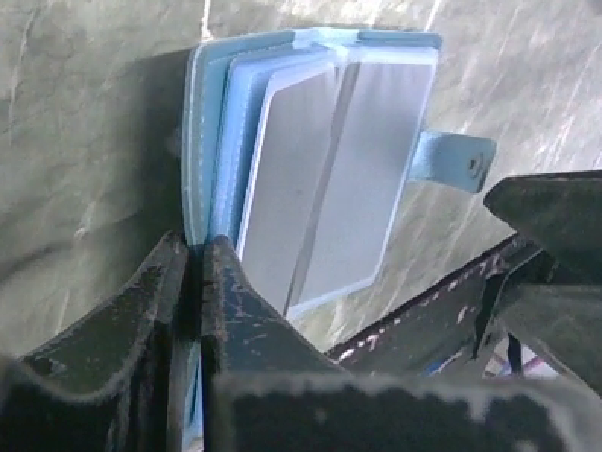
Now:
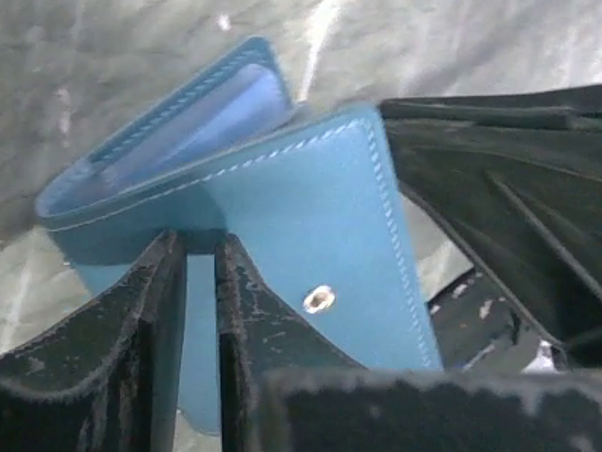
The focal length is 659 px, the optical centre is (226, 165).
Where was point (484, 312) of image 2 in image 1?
[460, 317]
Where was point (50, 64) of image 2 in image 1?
out of view
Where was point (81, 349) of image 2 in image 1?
on the gripper
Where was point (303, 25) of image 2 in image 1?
out of view
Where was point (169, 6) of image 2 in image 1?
out of view
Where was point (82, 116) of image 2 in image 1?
out of view
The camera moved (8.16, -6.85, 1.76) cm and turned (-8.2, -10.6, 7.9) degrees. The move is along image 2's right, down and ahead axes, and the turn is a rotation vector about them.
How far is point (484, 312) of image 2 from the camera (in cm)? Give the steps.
Match in image 1: (460, 317)
Lens distortion: small
Corrected for the turn = (460, 317) rotated by (8.2, 10.6, -7.9) degrees = (616, 185)
Parallax in x = 616 - 484 = 132 px
Pixels from centre = 616 - 226 = 390 px
Depth = (focal length * move right - pixels from centre * move ahead) / parallax = (659 * 8.16 - 390 * 1.76) / 132 = (5377.44 - 686.4) / 132 = 4691.04 / 132 = 35.5 cm
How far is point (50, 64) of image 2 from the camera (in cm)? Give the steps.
Match in image 1: out of view, so can't triangulate
Estimated depth: about 14.4 cm
